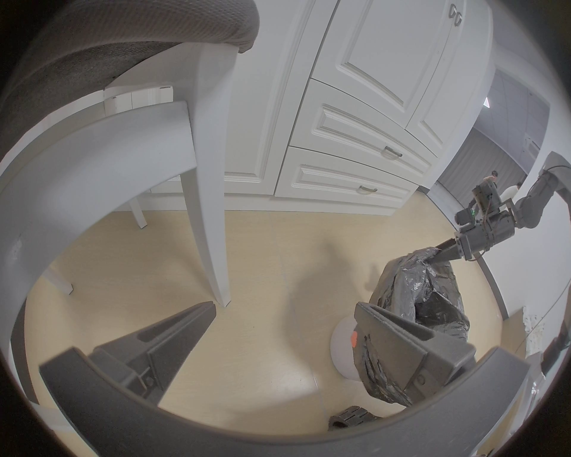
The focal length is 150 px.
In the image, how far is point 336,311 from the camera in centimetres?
39.8

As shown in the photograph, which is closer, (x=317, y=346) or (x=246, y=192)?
(x=317, y=346)

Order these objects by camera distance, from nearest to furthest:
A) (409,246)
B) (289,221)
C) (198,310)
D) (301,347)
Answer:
(198,310)
(301,347)
(289,221)
(409,246)

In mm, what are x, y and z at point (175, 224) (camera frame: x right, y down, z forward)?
(-360, -17, 437)

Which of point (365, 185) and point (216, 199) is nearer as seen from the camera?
point (216, 199)

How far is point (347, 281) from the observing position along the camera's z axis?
47.8cm

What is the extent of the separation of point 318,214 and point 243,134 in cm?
44.2

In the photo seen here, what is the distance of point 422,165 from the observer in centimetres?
55.8

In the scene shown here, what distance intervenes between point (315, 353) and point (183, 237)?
48.7 centimetres

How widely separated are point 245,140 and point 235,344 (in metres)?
0.487

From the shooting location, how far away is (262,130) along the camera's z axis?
34.5cm

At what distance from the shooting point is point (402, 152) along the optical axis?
1.565ft

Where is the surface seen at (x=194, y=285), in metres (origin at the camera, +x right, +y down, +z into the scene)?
(-0.232, 0.142, 0.343)

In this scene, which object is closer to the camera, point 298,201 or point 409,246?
point 298,201

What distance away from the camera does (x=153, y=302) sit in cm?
27.9

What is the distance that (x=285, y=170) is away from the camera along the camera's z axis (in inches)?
17.98

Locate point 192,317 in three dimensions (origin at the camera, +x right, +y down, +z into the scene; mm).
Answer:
(-50, 47, 68)

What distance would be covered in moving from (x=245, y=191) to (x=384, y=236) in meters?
0.684

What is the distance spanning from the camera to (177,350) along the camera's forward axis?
0.051 metres

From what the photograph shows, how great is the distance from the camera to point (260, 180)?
18.25 inches

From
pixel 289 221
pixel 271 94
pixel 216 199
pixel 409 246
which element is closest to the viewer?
pixel 216 199

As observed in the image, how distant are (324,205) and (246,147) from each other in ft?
1.309

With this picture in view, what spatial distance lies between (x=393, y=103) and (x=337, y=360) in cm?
73.9
